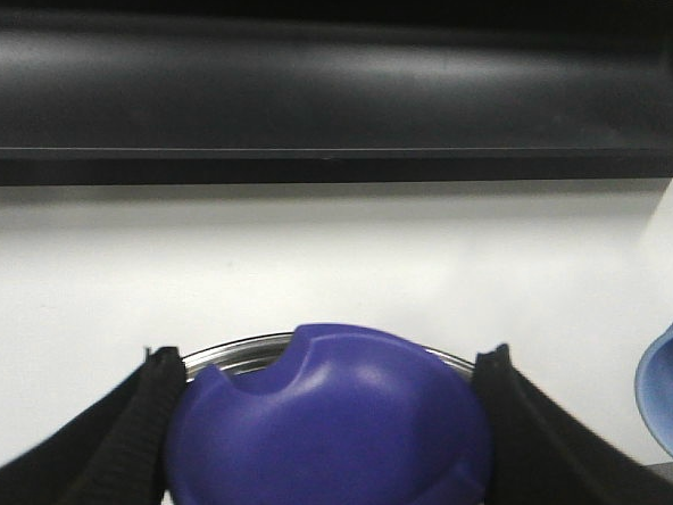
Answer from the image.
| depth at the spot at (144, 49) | 33.9 cm |
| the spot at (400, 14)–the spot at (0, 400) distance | 39.4 cm |
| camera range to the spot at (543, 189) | 46.2 cm |
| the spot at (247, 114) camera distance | 35.1 cm |
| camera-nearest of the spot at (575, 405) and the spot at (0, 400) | the spot at (0, 400) |
